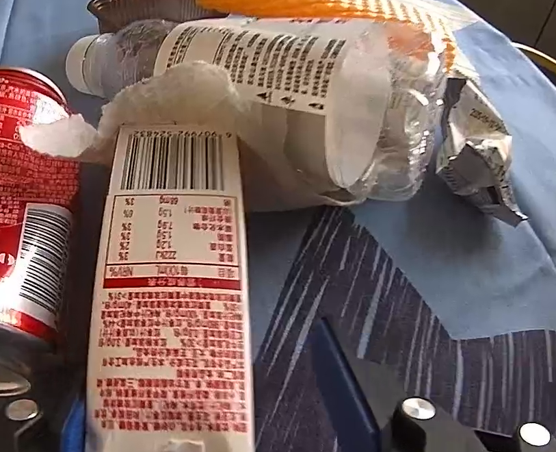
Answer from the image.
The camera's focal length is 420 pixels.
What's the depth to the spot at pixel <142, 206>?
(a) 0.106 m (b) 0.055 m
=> a
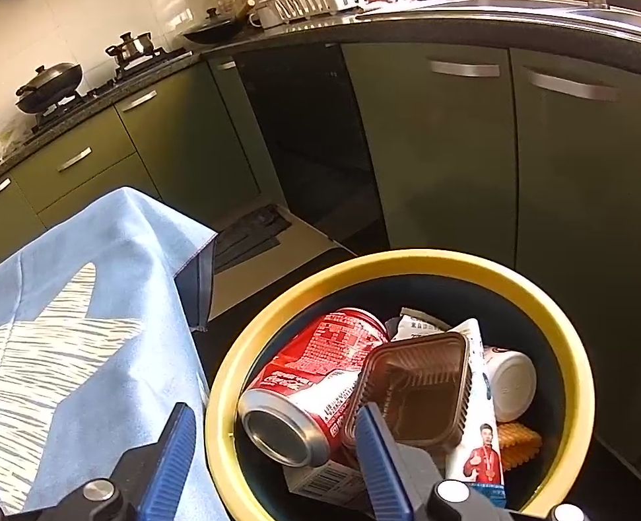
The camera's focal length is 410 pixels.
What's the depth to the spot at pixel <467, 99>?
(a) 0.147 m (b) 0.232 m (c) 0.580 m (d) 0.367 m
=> c
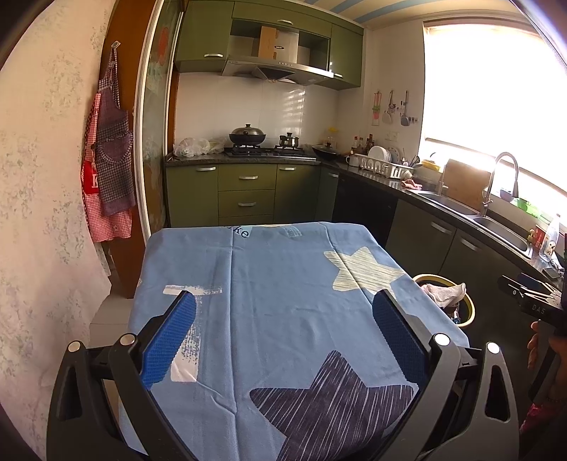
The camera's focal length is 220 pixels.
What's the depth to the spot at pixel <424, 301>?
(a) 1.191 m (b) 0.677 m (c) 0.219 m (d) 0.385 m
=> d
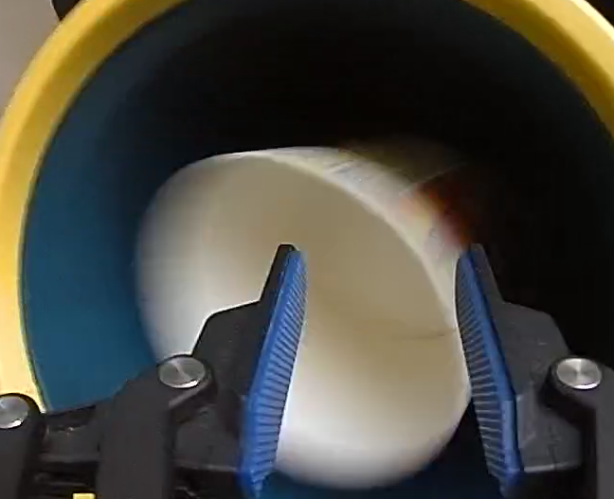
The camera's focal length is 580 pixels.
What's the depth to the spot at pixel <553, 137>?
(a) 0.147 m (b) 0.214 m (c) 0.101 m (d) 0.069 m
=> a
